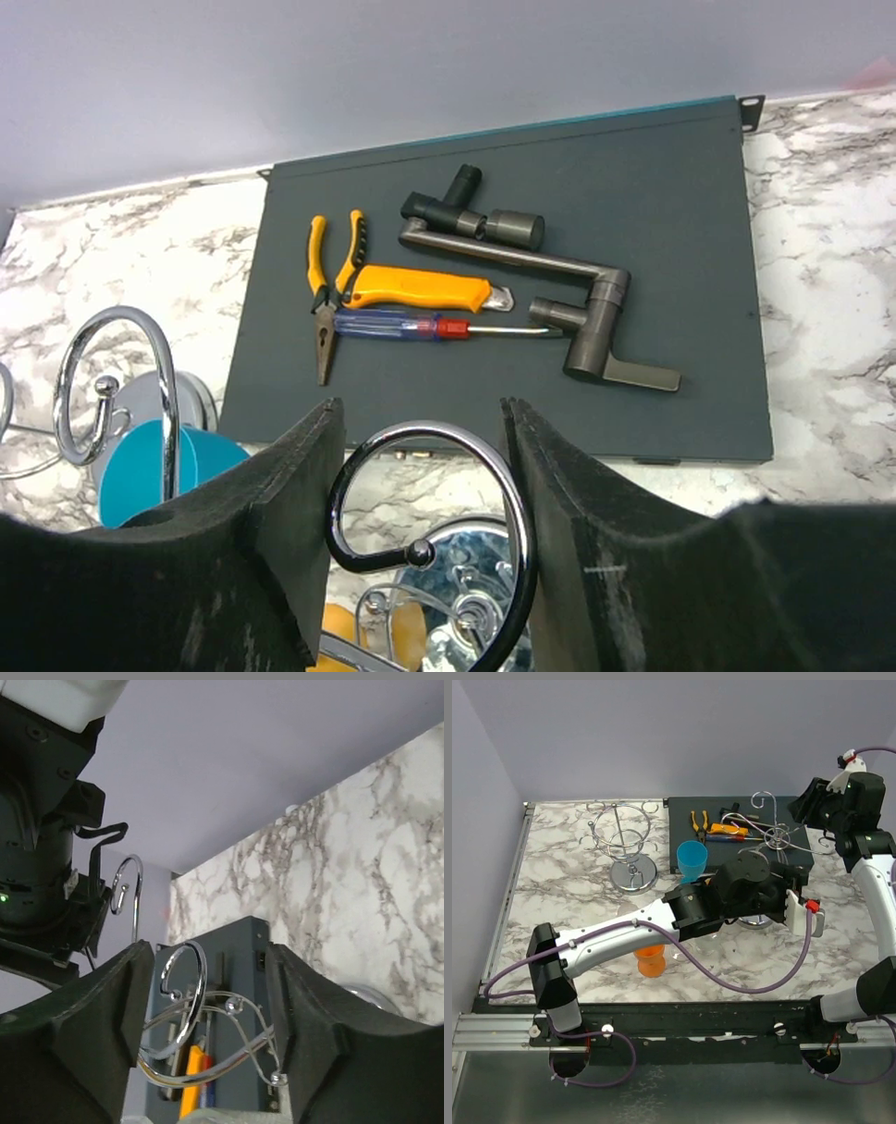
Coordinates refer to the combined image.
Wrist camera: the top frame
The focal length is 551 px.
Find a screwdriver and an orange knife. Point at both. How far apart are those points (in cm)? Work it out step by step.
Screwdriver: at (432, 325), depth ≈ 43.5 cm
Orange knife: at (420, 291), depth ≈ 45.0 cm
Gap in the image plane ≈ 3.0 cm
Depth gap = 45.0 − 43.5 = 1.5 cm
Distance = √(gap in the image plane² + depth gap²) = √(3.0² + 1.5²) = 3.4 cm
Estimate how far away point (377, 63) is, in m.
0.481
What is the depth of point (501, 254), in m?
0.429
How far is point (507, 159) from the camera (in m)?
0.485
